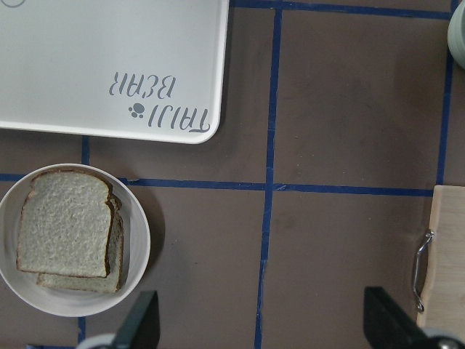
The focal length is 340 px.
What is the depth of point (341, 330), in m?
0.474
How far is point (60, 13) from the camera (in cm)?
42.5
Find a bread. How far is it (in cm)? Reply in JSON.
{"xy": [68, 209], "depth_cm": 40.4}
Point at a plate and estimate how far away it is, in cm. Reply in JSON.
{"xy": [52, 301], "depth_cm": 44.2}
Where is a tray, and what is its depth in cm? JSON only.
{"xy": [110, 68], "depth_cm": 43.3}
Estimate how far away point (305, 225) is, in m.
0.461
